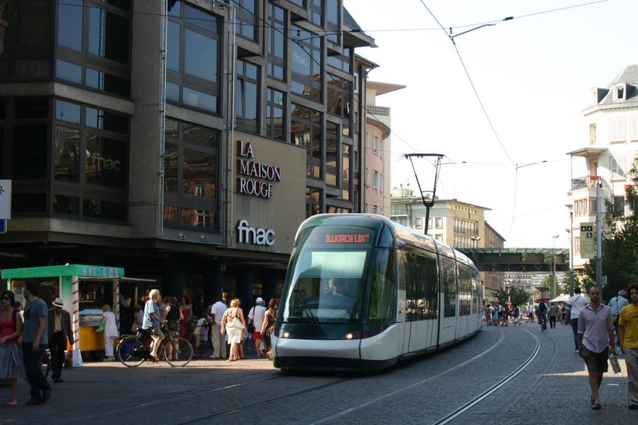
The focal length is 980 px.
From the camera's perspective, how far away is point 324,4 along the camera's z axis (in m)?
48.1

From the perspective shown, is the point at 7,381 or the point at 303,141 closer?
the point at 7,381

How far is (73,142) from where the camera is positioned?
30.1 metres

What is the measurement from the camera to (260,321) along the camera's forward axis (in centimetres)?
2669

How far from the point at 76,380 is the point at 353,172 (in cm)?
3477

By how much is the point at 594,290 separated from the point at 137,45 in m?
22.3

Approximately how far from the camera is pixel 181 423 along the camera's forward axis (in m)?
12.0

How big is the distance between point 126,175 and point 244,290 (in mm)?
11759

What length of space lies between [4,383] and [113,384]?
200 cm

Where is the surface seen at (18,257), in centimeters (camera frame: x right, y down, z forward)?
(-988, 148, 3243)

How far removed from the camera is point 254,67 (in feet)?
133

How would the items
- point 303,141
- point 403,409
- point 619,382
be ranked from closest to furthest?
point 403,409 → point 619,382 → point 303,141

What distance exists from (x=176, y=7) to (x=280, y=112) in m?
11.1

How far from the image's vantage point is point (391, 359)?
19614mm

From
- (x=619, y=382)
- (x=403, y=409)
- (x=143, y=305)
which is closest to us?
(x=403, y=409)

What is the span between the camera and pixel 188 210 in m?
33.7

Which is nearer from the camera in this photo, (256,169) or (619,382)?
(619,382)

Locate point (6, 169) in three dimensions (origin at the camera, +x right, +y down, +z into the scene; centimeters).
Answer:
(-930, -127, 2936)

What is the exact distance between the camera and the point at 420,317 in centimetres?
2243

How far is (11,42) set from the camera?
29800 mm

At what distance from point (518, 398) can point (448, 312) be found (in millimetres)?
12162

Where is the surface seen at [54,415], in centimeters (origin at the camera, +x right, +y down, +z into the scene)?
(-358, 275, 1334)

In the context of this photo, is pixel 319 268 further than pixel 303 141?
No
